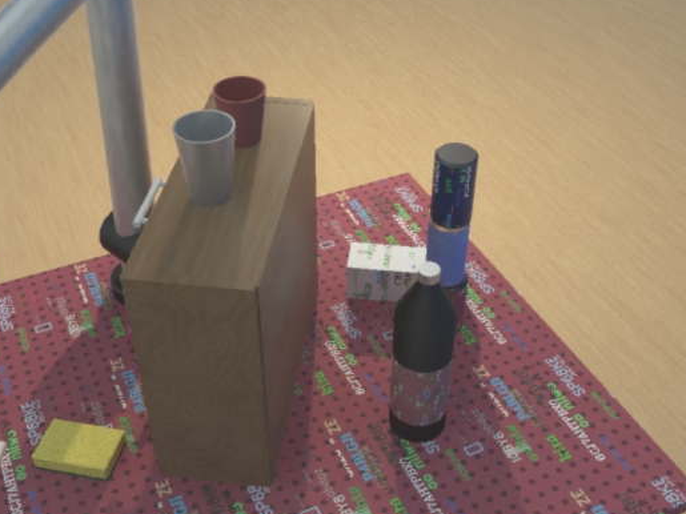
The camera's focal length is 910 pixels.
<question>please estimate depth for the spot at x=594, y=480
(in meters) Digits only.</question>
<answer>1.34</answer>
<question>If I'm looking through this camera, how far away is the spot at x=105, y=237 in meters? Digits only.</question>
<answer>1.57</answer>
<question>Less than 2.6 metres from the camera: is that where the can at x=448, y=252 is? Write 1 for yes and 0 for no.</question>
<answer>1</answer>
